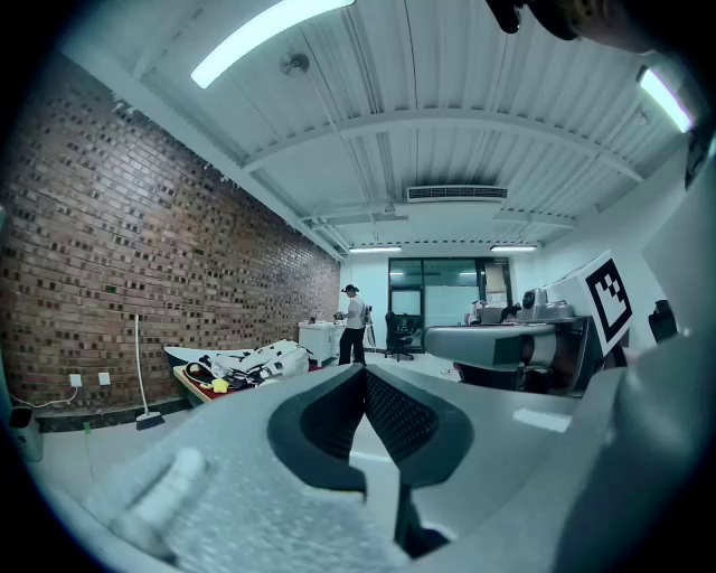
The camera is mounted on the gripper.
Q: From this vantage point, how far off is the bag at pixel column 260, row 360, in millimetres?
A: It's roughly 702mm from the lens.
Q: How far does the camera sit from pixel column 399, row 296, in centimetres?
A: Looks like 437.9cm.
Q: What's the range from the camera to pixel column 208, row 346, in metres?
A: Looks like 1.289m.
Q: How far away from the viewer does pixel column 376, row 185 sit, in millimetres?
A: Approximately 2213mm.
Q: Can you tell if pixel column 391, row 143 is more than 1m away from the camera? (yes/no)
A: Yes
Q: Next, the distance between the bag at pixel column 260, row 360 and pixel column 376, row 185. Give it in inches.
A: Around 95.8in.
